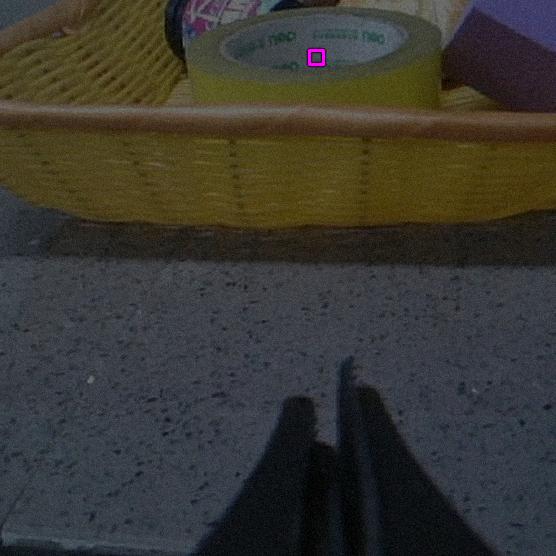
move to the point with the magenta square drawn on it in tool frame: left: 0.01 m; up: 0.02 m; forward: 0.30 m
